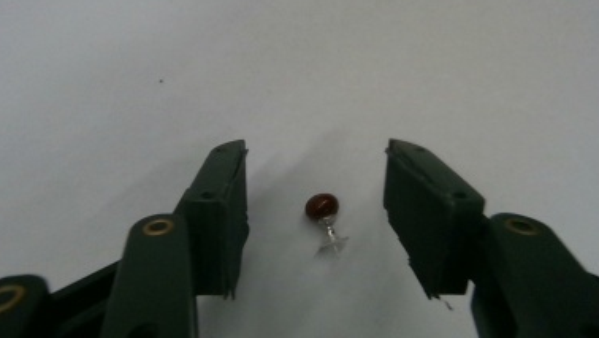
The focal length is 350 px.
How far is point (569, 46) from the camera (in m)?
0.167
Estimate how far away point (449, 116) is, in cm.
14.3
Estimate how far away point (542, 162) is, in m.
0.138
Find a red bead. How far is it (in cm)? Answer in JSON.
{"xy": [320, 208], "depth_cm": 11.6}
